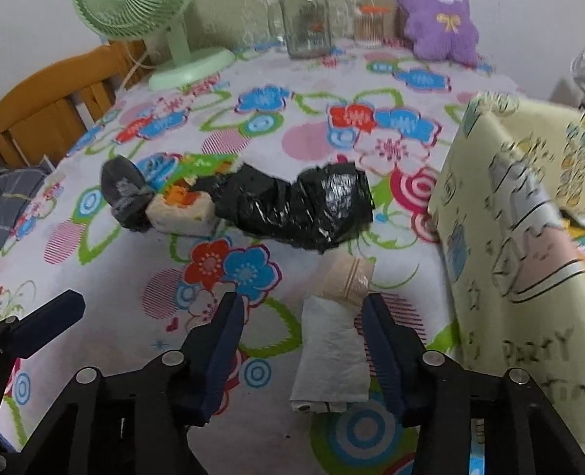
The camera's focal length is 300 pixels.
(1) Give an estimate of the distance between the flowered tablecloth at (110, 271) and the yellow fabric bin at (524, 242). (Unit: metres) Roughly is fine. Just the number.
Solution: 0.26
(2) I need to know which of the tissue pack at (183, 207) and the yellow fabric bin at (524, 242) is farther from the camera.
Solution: tissue pack
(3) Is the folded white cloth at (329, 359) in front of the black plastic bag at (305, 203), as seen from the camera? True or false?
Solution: true
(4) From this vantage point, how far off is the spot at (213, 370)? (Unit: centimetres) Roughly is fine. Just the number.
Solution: 8
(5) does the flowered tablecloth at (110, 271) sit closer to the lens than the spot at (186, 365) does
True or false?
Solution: false
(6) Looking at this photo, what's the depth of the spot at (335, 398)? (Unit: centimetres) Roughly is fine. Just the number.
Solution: 12
